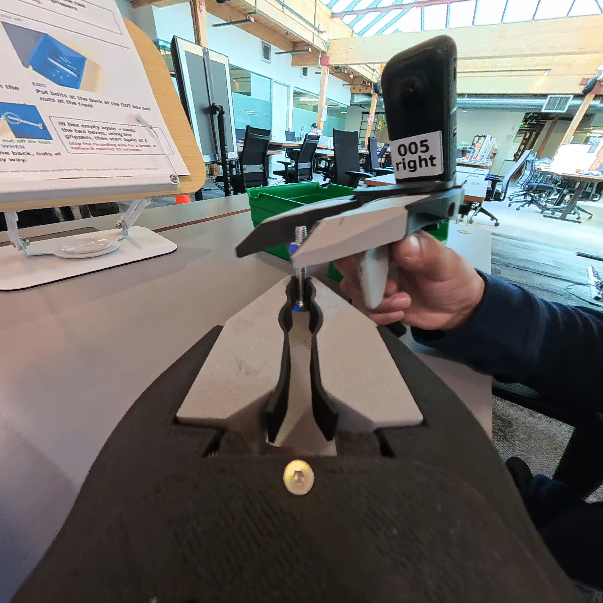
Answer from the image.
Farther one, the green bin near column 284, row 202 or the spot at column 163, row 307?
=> the green bin near column 284, row 202
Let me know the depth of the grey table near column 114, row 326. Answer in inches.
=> roughly 10.4 inches
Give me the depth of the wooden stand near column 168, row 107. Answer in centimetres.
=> roughly 38.1 centimetres
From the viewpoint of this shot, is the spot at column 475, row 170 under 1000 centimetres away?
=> yes
